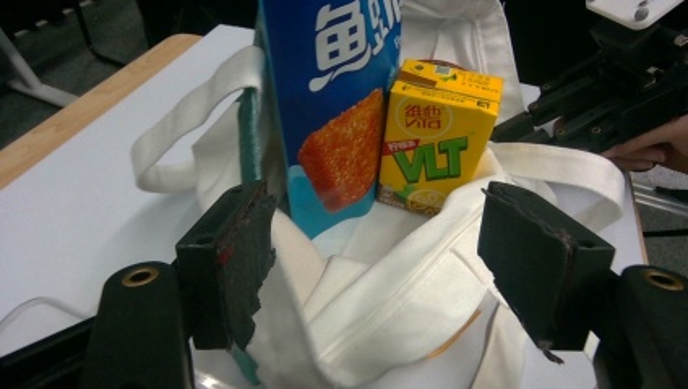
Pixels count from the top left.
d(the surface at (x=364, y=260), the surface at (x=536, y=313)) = 18.1 centimeters.
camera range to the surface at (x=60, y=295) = 23.8 centimeters.
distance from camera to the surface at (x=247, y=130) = 14.4 centimeters.
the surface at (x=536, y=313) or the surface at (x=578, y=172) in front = The surface at (x=536, y=313).
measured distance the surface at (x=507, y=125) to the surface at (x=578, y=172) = 8.5 centimeters.
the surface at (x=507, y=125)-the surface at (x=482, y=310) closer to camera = The surface at (x=482, y=310).
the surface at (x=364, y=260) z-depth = 25.6 centimeters.
